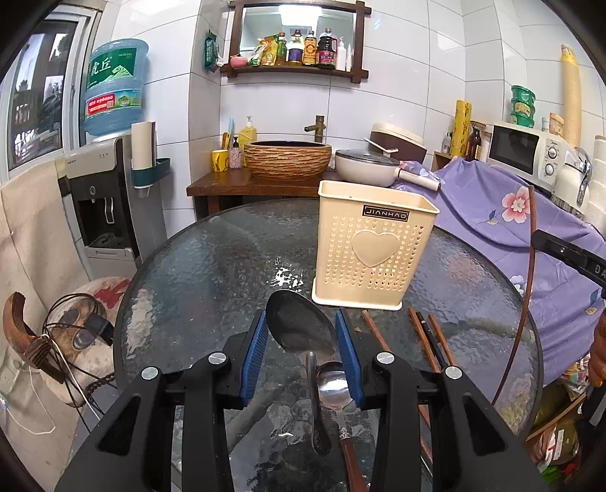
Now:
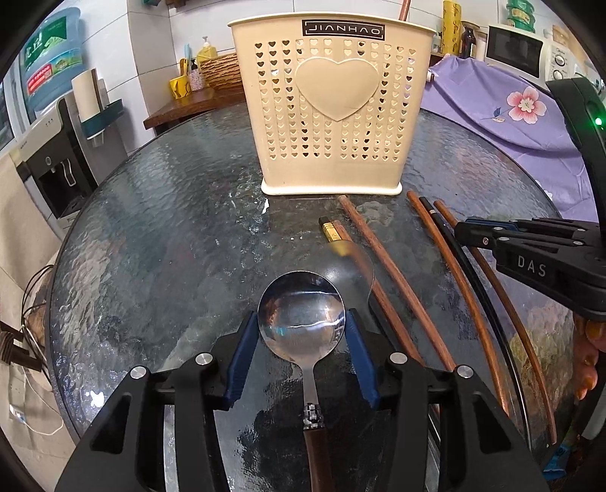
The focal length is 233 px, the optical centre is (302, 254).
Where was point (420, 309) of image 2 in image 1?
hidden
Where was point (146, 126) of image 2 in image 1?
[188, 193]
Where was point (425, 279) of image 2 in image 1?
[409, 363]
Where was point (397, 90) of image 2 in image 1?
[408, 251]
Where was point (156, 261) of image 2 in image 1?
hidden
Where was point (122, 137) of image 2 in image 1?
[161, 193]
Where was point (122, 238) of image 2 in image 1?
[201, 310]
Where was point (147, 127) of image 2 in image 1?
[188, 194]
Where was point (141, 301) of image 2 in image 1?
hidden
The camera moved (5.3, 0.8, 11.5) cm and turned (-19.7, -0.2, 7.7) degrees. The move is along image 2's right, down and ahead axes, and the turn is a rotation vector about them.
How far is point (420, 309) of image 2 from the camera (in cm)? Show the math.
In image 1: hidden, so can't triangulate
Depth by eye: about 12.4 cm
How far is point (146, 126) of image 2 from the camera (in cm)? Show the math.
In image 1: (188, 193)
Lens distortion: too large to triangulate
Depth by eye: about 58.6 cm
